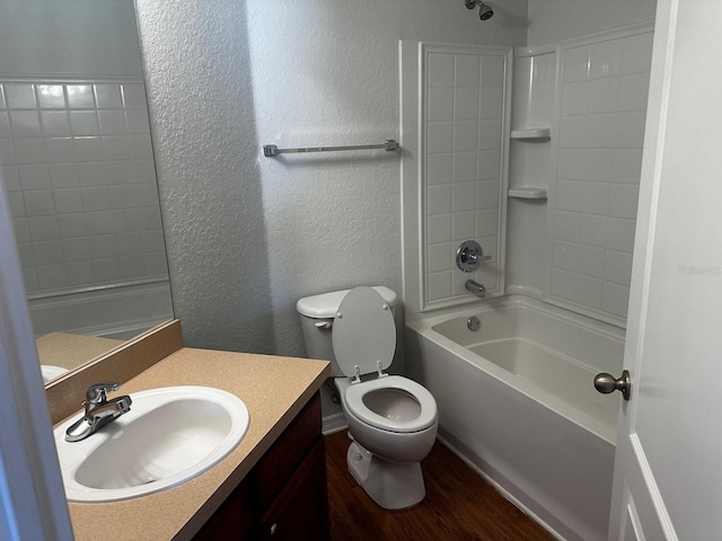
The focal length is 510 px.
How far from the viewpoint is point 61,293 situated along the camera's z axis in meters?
1.33

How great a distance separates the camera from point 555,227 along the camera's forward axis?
102 inches

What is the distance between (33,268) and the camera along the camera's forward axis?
1245 mm

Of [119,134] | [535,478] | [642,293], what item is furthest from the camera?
[535,478]

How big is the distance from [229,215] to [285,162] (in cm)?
35

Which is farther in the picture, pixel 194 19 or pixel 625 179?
pixel 625 179

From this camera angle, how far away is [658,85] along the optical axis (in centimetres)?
90

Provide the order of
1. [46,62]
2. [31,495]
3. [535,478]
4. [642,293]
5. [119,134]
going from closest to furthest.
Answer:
[31,495] < [642,293] < [46,62] < [119,134] < [535,478]

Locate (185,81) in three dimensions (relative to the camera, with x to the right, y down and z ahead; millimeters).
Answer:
(-608, -655, 1759)

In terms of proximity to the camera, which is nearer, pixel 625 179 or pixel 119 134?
pixel 119 134

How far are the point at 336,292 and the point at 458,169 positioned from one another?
2.85ft

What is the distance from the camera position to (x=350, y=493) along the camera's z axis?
2.12 metres

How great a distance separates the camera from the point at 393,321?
226cm

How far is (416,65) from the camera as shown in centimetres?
230

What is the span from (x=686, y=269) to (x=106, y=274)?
4.67ft

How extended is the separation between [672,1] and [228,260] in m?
1.62

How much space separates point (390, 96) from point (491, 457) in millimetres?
1632

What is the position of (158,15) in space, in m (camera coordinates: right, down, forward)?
(-0.66, -0.83, 1.65)

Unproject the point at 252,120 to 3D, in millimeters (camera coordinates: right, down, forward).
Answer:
(-438, -606, 2039)

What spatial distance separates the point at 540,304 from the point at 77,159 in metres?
2.27

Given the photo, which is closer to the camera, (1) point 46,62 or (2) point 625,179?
(1) point 46,62

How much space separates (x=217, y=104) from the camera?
74.0 inches

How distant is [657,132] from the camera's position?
89cm
